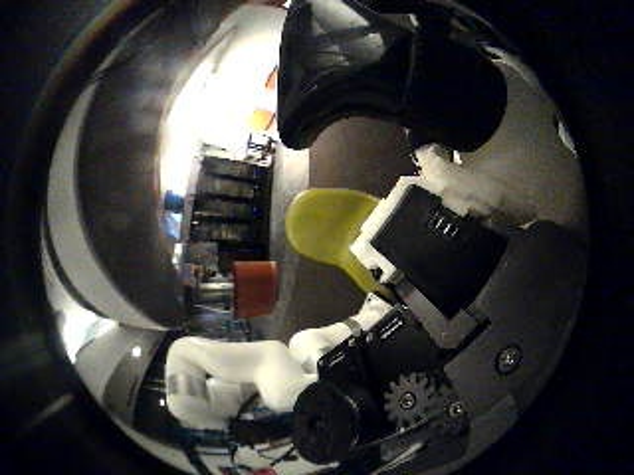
1. By what amount is point [264, 291] deeper than point [256, 353] in centimeters? Number only.
253.9
2. What's the z-distance of point [246, 284] from the camera in centimeters? Number only.
252.9
3. For this image, determine the depth of point [323, 222]. Measure in centimeters. Number only.
84.1
4. Tell me which of point [341, 159] and point [302, 234] sits nearer to the lens.
point [302, 234]
5. please estimate depth for point [252, 361]
Measure in centimeters. Number only.
21.1
